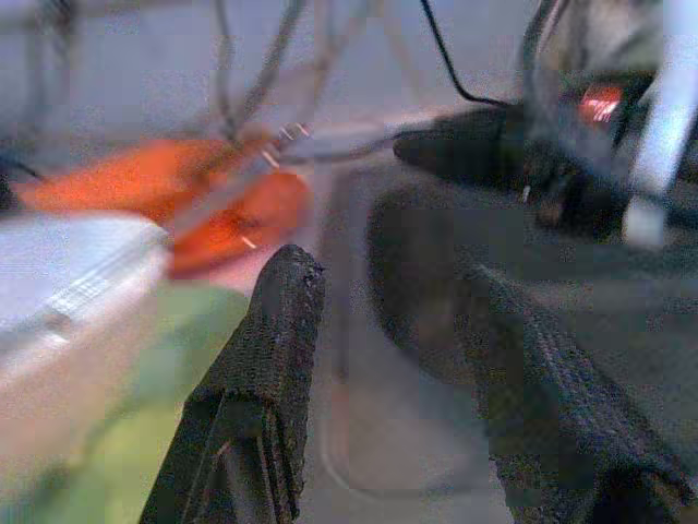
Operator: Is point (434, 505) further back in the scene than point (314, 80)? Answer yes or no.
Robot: no
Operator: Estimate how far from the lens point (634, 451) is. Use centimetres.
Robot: 5.5 cm
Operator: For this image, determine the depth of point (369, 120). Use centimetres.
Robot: 52.3 cm
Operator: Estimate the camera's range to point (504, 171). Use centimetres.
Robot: 19.0 cm
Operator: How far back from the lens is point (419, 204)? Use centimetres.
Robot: 44.1 cm
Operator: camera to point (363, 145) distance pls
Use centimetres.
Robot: 52.4 cm
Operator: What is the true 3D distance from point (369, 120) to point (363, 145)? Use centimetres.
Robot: 3.1 cm
